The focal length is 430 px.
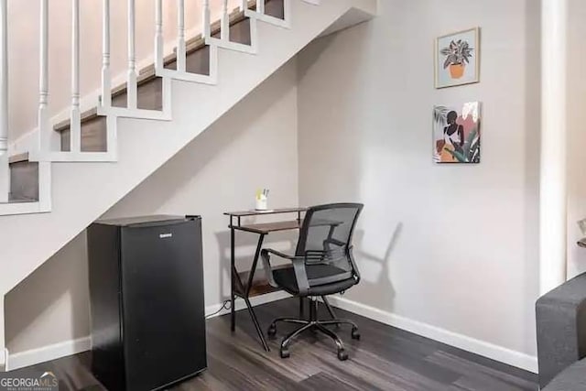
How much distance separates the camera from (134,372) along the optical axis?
219 centimetres

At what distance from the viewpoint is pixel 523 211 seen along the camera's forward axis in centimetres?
249

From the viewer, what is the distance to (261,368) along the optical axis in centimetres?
256

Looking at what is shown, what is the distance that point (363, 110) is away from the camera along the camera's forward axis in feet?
11.1

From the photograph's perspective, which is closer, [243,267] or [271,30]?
[271,30]

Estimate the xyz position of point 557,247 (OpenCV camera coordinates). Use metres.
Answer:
(1.34, 0.26, 2.17)

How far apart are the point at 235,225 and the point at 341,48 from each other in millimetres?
1687

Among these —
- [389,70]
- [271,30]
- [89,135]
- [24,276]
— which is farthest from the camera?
[389,70]

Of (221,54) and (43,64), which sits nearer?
(43,64)

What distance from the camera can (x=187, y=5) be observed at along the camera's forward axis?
137 inches

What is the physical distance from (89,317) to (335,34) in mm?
2845

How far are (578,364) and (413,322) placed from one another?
5.11 feet

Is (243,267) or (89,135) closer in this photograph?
(89,135)

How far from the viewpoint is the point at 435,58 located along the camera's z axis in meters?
2.87

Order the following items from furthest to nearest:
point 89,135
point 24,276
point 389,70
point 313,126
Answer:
1. point 313,126
2. point 389,70
3. point 89,135
4. point 24,276

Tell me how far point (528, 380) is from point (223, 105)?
90.7 inches

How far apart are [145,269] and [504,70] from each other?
2334 millimetres

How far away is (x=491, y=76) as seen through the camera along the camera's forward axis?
260 cm

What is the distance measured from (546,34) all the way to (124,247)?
2.39m

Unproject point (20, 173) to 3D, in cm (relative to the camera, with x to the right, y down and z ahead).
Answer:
(-132, -11, 208)

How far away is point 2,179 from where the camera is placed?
5.87ft

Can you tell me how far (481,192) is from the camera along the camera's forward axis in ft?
8.78

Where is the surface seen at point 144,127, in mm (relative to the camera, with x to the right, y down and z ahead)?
(-759, -346, 2188)
